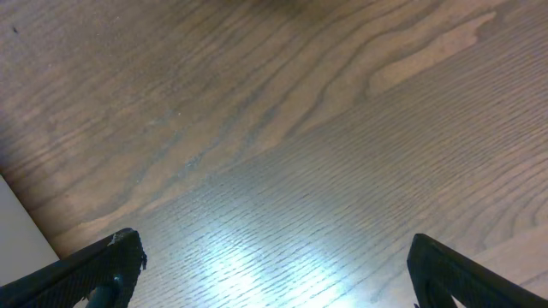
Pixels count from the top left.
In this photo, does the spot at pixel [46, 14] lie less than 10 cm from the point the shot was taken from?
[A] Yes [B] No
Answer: B
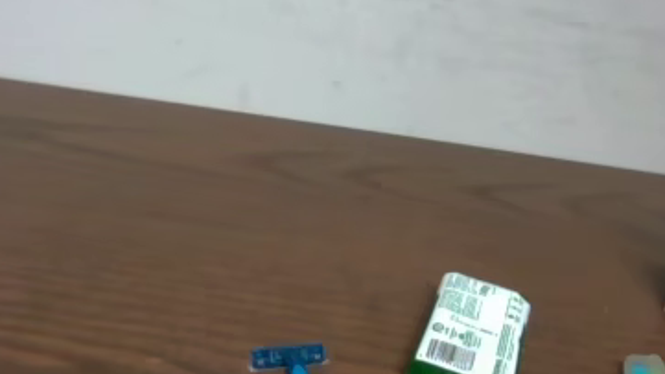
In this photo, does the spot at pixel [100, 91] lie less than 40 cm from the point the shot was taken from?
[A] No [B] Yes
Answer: A
